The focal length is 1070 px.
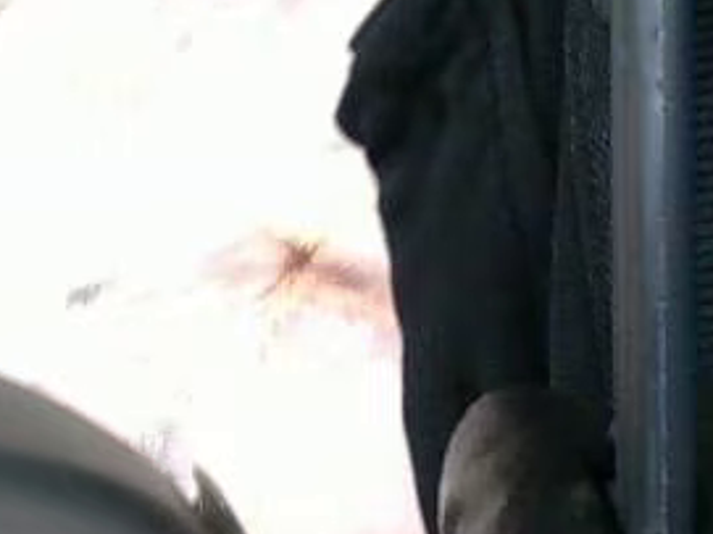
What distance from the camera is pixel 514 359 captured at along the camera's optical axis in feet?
0.393

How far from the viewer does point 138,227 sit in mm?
1007

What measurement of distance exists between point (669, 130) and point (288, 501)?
0.769 metres

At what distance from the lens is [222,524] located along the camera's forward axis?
1.404 ft

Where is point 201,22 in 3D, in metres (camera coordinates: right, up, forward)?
(-0.157, 0.250, 1.143)

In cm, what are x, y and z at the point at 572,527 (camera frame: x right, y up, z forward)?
(1.3, -1.6, 6.4)

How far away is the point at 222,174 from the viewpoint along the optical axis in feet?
3.317

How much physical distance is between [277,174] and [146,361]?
0.682ft

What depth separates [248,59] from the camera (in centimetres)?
108.9

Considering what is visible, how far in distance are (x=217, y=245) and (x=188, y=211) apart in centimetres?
5.4

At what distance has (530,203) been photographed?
11.5 centimetres

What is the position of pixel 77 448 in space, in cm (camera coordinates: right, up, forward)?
(-9.2, -6.1, 36.3)

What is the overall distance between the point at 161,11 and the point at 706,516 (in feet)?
3.820

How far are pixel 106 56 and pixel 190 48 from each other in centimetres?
9.6

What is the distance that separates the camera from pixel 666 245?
0.064 metres

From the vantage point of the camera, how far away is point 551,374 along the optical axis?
0.349 feet

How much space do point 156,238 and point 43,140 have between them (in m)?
0.201

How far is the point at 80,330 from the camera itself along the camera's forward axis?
0.962m
